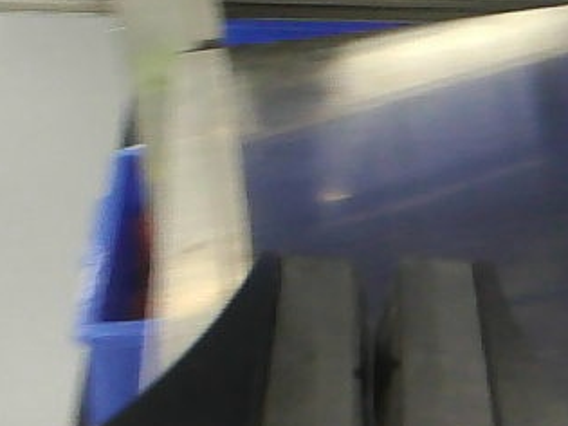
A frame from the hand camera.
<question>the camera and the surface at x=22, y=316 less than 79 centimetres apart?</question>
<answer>no</answer>
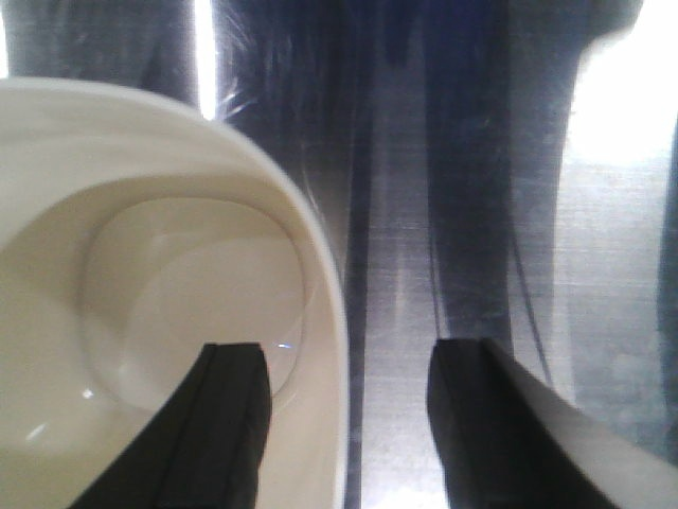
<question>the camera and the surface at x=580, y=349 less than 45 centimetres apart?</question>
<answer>yes</answer>
